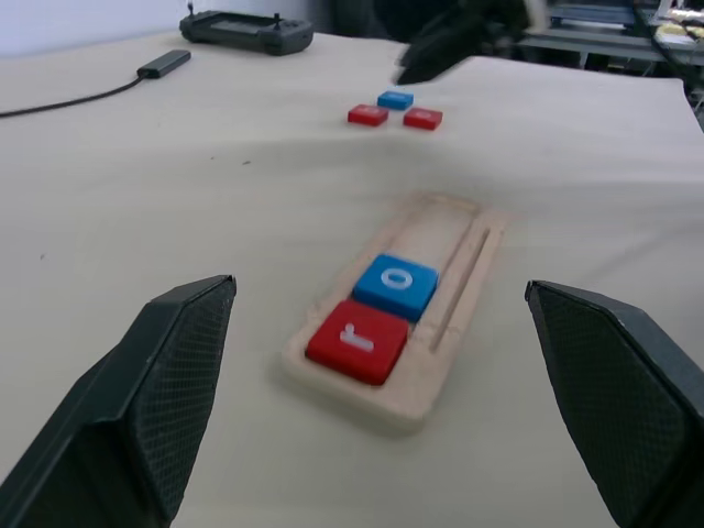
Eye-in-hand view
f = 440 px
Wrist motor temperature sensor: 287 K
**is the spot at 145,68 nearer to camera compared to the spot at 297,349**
No.

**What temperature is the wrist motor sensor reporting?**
287 K

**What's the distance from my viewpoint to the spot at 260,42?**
About 589 millimetres.

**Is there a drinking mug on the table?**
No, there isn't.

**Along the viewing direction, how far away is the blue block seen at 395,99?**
About 433 millimetres.

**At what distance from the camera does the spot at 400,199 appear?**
About 289 millimetres.

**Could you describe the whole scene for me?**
A pale-covered table holds a light wooden tray with a red and a blue lettered block in it, seen between two dark gripper jaws. Farther back are three more small red and blue blocks with another dark gripper-like shape above them. A dark controller and a small device on a cable sit toward the upper left.

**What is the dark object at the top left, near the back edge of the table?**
It looks like a dark handheld controller with a screen and small sticks on top.

